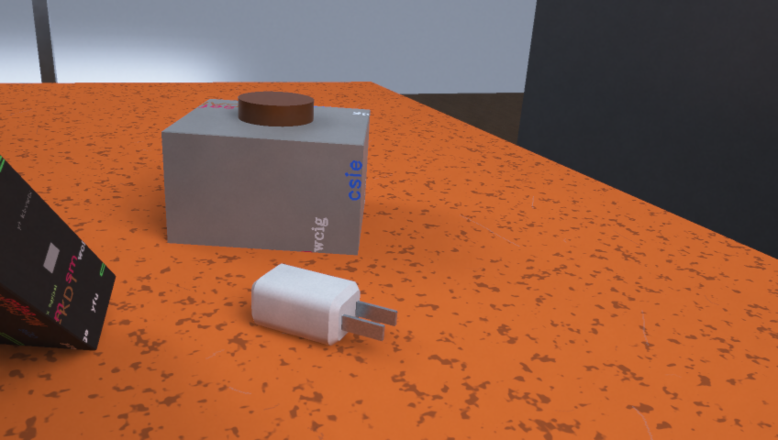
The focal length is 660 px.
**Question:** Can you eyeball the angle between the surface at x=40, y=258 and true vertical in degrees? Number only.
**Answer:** 0

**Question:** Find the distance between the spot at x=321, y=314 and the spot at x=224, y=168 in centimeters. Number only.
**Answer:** 11.1

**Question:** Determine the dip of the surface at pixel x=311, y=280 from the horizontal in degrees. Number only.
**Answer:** 0

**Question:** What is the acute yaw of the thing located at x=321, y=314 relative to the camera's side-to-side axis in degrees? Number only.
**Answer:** 23

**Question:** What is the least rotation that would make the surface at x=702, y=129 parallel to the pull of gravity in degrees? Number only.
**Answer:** 0

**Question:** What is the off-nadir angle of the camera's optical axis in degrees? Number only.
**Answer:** 69

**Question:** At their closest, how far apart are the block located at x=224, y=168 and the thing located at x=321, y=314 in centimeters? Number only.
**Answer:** 5.7

